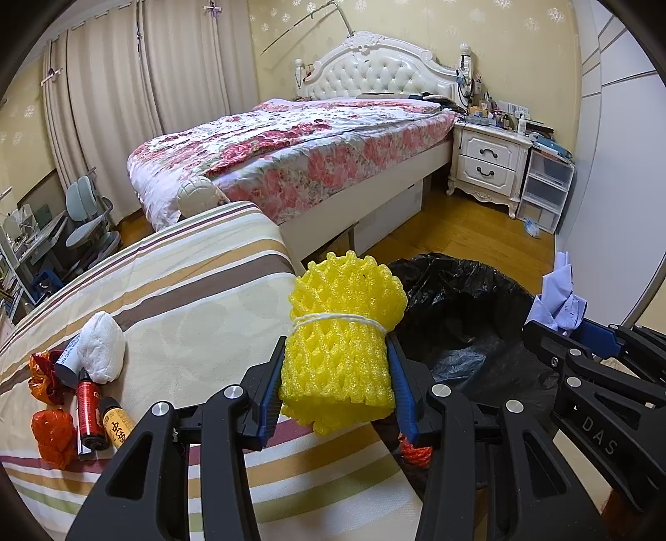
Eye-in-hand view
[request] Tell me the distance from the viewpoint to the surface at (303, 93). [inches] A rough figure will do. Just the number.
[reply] 89
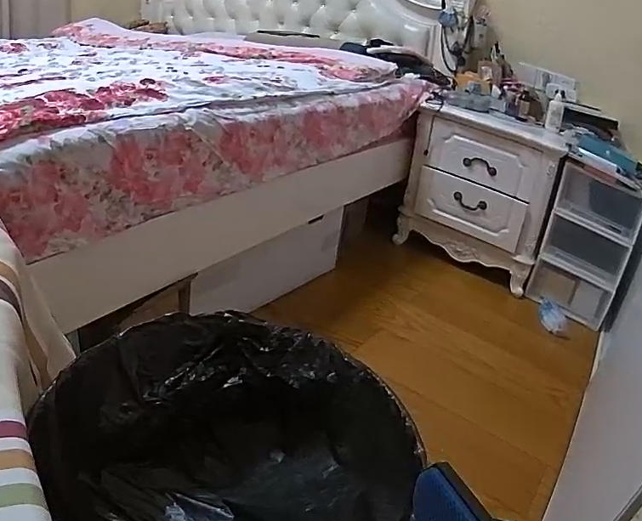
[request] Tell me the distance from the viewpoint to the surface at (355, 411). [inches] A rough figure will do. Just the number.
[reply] 16
